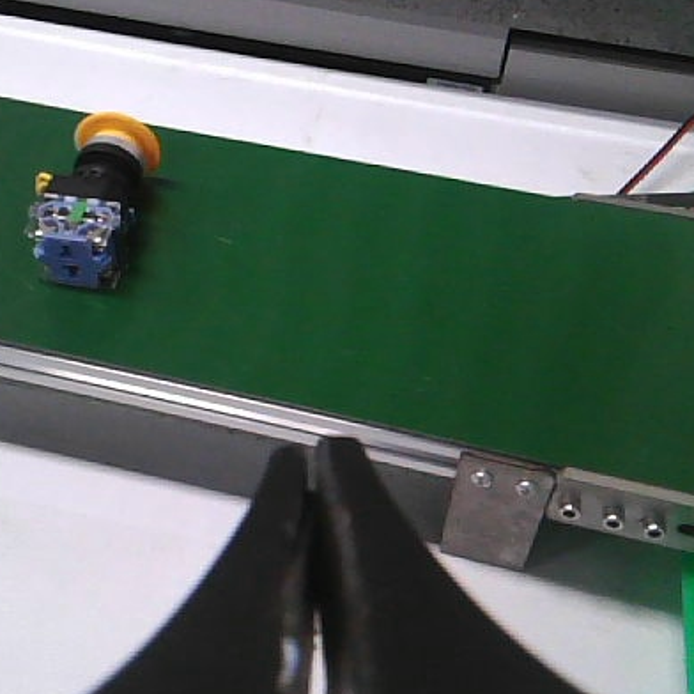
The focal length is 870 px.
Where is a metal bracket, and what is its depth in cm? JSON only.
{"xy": [500, 496], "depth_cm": 31.8}
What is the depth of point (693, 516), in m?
0.296
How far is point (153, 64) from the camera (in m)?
0.600
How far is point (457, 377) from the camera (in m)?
0.331
